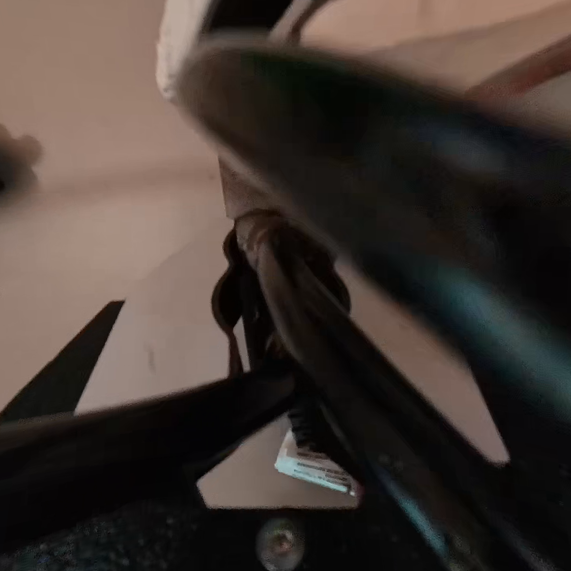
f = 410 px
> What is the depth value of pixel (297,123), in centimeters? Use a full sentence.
The distance between the lens and pixel (297,123) is 4.7 centimeters.
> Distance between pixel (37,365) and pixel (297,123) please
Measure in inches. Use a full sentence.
The segment joining pixel (37,365) and pixel (297,123) has a length of 7.1 inches.
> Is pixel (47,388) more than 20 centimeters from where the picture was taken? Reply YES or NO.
NO
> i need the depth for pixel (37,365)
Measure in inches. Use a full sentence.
The range from the camera to pixel (37,365) is 7.1 inches.
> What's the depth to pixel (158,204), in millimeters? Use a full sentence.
Pixel (158,204) lies at roughly 166 millimeters from the camera.
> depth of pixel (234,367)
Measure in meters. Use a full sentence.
Seen from the camera, pixel (234,367) lies at a depth of 0.078 meters.
